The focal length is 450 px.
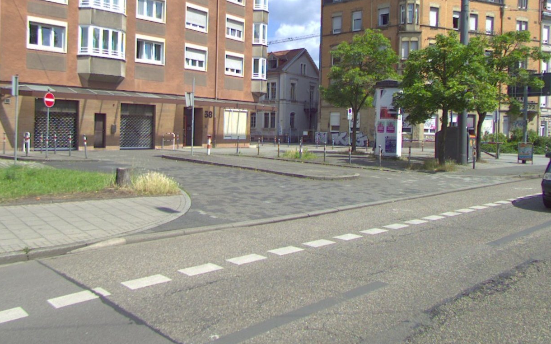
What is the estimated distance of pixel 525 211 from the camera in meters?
9.80

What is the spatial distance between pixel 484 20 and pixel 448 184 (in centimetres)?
4007

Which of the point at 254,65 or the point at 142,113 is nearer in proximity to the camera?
the point at 142,113

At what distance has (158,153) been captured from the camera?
2425 centimetres

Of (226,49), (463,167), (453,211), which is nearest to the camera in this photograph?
(453,211)

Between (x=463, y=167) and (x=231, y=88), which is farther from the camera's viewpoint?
(x=231, y=88)

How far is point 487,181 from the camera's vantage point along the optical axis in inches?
657

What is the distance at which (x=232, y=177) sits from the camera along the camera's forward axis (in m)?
14.5

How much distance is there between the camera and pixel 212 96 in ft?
105

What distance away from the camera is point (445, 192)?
43.6 ft

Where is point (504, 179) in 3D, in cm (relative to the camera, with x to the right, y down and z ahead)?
(821, 21, 1740)

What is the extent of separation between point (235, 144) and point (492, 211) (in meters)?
25.9

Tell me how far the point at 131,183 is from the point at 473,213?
283 inches

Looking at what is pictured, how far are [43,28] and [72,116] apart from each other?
18.7 feet

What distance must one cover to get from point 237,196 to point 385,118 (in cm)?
1540

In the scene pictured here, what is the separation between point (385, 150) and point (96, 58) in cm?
1685

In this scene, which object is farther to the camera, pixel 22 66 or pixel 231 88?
pixel 231 88

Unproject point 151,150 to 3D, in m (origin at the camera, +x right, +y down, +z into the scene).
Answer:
(-7.79, -1.30, 27.43)

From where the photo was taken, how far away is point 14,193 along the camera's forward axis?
8630mm

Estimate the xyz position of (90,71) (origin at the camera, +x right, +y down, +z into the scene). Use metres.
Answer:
(-10.64, -5.50, 24.37)

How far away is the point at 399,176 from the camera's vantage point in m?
17.3

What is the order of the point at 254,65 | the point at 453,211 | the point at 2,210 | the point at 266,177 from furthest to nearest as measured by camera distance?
the point at 254,65 → the point at 266,177 → the point at 453,211 → the point at 2,210

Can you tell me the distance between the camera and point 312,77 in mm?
57713
